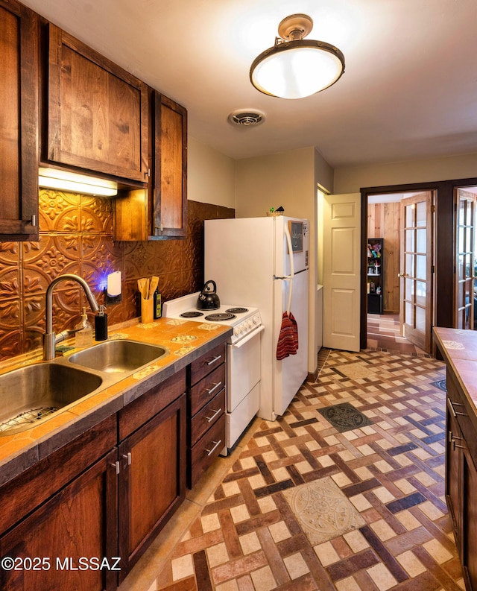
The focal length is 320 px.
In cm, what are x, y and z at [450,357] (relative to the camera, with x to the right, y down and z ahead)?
(91, 27, 137)

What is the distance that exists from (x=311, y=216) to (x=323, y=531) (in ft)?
8.44

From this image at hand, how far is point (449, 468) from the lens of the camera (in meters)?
1.60

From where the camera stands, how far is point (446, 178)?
377 centimetres

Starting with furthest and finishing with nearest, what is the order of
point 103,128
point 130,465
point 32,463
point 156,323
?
1. point 156,323
2. point 103,128
3. point 130,465
4. point 32,463

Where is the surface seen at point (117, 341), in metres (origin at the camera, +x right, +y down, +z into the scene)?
(-0.69, 0.26, 1.80)

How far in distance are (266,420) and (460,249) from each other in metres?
3.28

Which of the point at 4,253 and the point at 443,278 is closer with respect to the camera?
the point at 4,253

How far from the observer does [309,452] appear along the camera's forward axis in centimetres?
225

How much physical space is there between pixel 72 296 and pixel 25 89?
0.97 m

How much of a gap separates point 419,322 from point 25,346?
4.62 m

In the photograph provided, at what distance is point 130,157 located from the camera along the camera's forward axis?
1.70 m

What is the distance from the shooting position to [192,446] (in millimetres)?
1725

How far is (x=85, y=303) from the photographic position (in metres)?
1.84

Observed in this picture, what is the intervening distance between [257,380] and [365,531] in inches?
47.5

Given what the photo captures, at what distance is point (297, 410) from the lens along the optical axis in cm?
283

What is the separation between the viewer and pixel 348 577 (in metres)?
1.39

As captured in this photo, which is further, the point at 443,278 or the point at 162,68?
the point at 443,278

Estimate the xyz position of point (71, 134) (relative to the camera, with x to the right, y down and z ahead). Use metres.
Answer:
(-0.72, -0.69, 1.37)

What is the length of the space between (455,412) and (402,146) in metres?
2.91

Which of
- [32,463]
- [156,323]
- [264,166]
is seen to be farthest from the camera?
[264,166]

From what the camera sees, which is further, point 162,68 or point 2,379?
point 162,68

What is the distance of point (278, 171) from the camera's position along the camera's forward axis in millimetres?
3328
